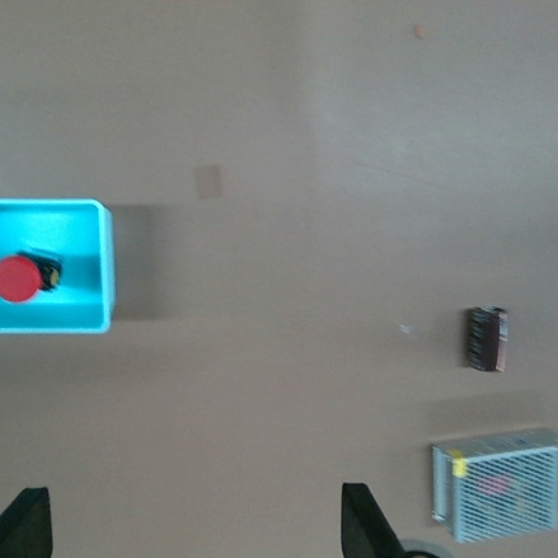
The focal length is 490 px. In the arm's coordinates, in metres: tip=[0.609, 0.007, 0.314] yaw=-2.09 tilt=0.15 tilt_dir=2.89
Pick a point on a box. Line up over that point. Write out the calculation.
Box: at (109, 259)
Going straight down, the gripper lands at: (205, 297)
Error right in the picture ≈ -0.082 m
Error up in the picture ≈ 0.044 m
Picture right, in the arm's axes = (cos(yaw), sin(yaw)) = (cos(-2.09), sin(-2.09)) = (-0.496, -0.868)
Picture up, in the arm's axes = (-sin(yaw), cos(yaw)) = (0.868, -0.496)
Move = error right × picture right + error up × picture up = -0.082 × (-0.496, -0.868) + 0.044 × (0.868, -0.496) = (0.079, 0.049) m
Target = tip + move = (0.609, 0.007) + (0.079, 0.049) = (0.688, 0.056) m
Distance to move = √(0.079² + 0.049²) = 0.093 m
Lined up to begin with (within 0.02 m)? 0.093 ≥ 0.02, so no
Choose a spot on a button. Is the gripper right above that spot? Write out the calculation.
Button: at (14, 279)
Going straight down, the gripper lands at: (205, 297)
Error right in the picture ≈ -0.148 m
Error up in the picture ≈ 0.036 m
Picture right, in the arm's axes = (cos(yaw), sin(yaw)) = (cos(-2.09), sin(-2.09)) = (-0.496, -0.868)
Picture up, in the arm's axes = (-sin(yaw), cos(yaw)) = (0.868, -0.496)
Move = error right × picture right + error up × picture up = -0.148 × (-0.496, -0.868) + 0.036 × (0.868, -0.496) = (0.105, 0.111) m
Target = tip + move = (0.609, 0.007) + (0.105, 0.111) = (0.714, 0.118) m
Distance to move = √(0.105² + 0.111²) = 0.153 m
Lined up (within 0.02 m)? 0.153 ≥ 0.02, so no
